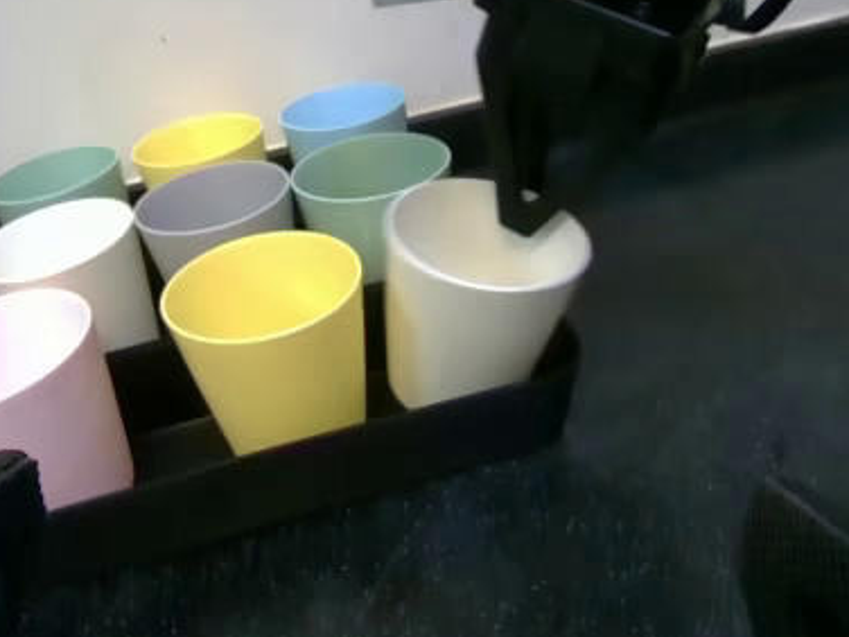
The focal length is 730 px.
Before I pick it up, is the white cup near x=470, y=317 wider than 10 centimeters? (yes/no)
no
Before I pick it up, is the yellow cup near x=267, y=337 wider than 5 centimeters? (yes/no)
yes
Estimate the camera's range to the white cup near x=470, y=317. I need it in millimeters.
about 261 millimeters
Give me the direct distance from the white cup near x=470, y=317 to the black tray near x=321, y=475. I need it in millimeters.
about 84 millimeters
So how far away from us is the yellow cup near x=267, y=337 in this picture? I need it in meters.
about 0.244 meters
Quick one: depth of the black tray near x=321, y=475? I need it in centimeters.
about 28.0 centimeters
